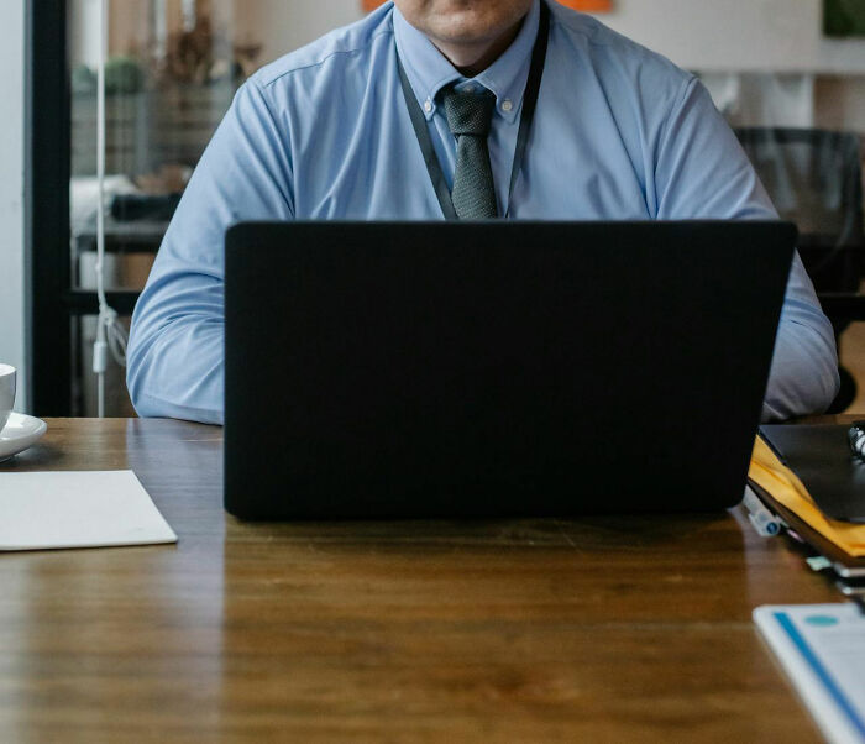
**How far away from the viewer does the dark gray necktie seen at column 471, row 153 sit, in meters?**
1.619 meters.

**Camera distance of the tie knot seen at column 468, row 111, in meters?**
1.631 meters.

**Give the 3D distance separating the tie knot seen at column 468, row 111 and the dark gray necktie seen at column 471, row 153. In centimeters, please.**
4.1 centimeters.

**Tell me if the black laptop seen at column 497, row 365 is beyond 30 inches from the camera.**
Yes.

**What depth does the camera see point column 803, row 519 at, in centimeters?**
113.9 centimeters.

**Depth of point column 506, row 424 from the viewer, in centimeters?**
111.1 centimeters.

